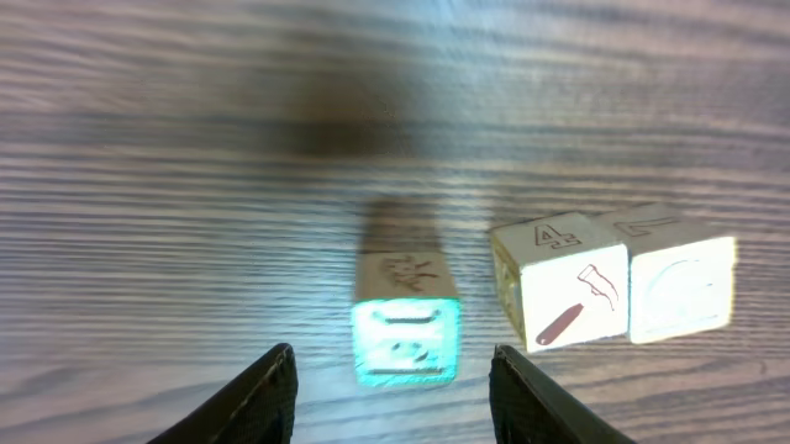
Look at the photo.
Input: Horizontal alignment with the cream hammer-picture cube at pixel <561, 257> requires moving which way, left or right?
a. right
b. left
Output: a
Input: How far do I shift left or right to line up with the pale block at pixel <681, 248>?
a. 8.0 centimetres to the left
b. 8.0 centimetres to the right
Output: b
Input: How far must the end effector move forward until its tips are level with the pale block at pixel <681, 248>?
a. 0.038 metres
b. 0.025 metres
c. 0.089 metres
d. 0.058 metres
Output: b
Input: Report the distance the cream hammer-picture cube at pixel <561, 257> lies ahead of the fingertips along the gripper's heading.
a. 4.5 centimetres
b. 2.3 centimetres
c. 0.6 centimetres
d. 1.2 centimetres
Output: b
